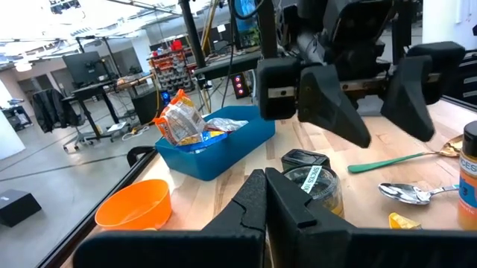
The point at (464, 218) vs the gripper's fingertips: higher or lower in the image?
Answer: Lower
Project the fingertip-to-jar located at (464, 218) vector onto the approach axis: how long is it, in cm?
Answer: About 10.5 cm
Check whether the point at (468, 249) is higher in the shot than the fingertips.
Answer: No
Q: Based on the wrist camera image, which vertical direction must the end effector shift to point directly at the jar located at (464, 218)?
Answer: Down
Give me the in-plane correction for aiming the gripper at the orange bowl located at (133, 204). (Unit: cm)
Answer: Left by 20.6 cm, then down by 20.9 cm
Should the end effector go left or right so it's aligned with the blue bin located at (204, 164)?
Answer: Left
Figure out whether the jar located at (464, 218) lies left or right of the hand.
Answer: Right
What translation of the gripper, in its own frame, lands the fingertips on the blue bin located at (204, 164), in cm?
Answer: Left by 8.1 cm, then down by 15.5 cm, then forward by 32.3 cm
